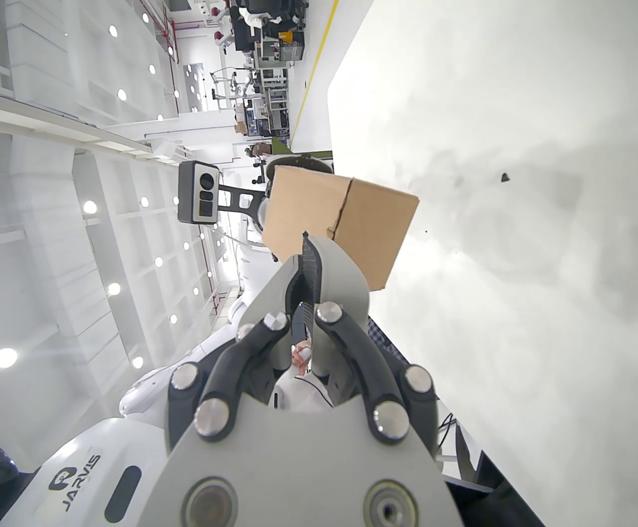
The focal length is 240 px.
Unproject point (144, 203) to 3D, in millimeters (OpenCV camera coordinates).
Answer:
(-3632, -998, 4803)

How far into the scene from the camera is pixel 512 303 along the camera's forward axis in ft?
0.663

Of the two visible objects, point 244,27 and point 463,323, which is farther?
point 244,27

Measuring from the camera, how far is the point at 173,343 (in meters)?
5.106

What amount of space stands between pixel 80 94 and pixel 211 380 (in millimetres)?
5478

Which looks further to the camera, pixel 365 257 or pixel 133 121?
pixel 133 121

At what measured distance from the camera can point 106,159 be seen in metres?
3.969

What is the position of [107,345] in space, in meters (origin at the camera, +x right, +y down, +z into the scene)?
(-3.460, 1.545, 3.645)

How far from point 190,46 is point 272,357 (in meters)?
7.332

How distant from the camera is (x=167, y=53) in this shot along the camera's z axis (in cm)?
504.3

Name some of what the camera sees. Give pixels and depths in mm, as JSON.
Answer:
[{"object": "carton", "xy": [344, 219], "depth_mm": 144}]

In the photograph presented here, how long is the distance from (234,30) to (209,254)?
5212 millimetres

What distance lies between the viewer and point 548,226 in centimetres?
16.2

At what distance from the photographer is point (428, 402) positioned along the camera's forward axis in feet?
0.202

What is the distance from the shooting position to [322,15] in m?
2.030

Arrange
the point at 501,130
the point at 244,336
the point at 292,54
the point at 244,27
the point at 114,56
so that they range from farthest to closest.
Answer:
the point at 114,56, the point at 292,54, the point at 244,27, the point at 501,130, the point at 244,336

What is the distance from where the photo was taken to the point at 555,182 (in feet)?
0.499

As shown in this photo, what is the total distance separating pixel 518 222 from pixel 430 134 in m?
0.144
